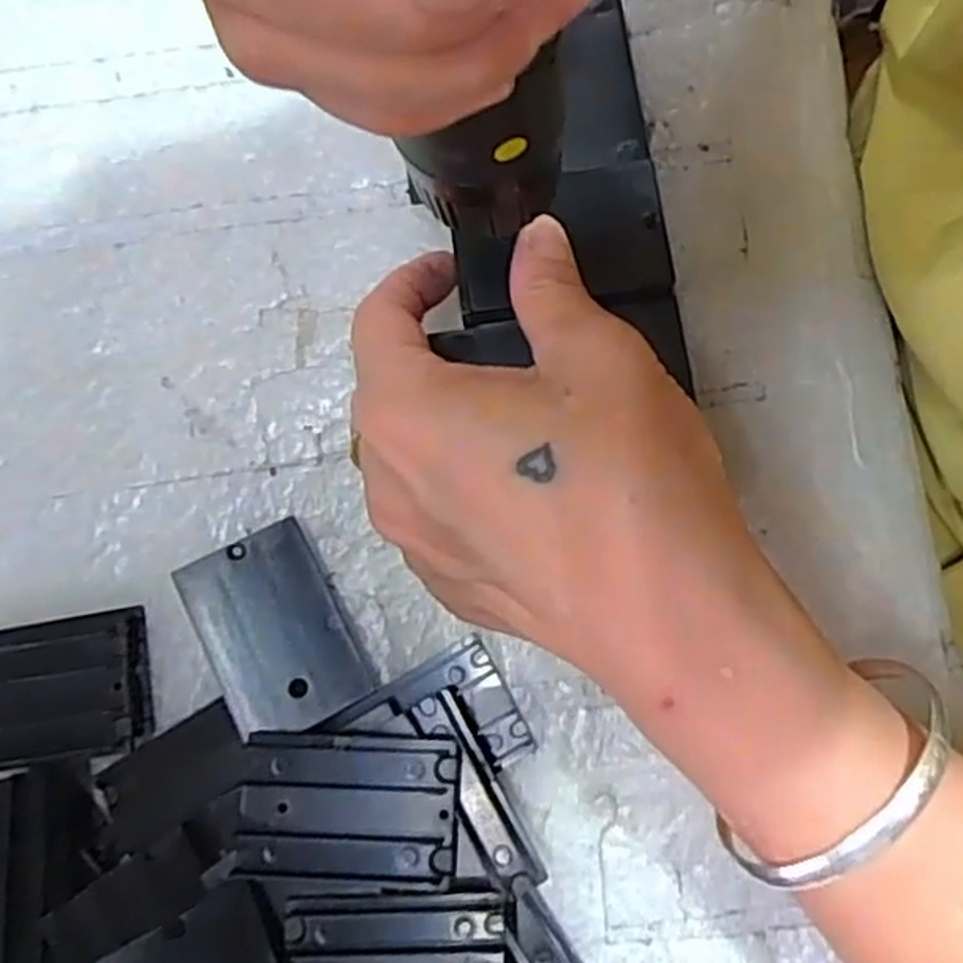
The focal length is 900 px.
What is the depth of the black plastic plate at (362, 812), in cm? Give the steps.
Edges: (237, 806), (458, 821)
True size ≈ 5.7 cm
Size in pixels = √((458 - 237)² + (821 - 806)²) = 222 px
Depth = focal length × true size / size in pixels = 900 × 5.7 / 222 = 23.1 cm
